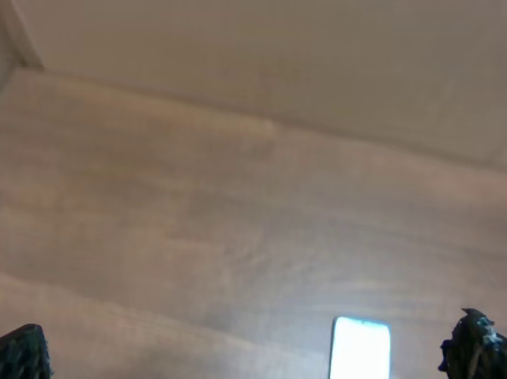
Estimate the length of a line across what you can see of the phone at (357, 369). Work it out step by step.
Actual size ~ 7.9 cm
Edge pixels: (330, 369), (389, 369)
Size in pixels = 389 - 330 = 59 px
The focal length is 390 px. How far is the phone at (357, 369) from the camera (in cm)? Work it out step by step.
Depth = focal length * actual size / size in pixels = 390 * 7.9 / 59 = 52.2 cm
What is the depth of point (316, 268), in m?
0.579
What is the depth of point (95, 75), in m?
0.714
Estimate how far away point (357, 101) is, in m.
0.614
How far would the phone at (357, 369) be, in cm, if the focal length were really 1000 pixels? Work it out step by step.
Depth = focal length * actual size / size in pixels = 1000 * 7.9 / 59 = 133.9 cm
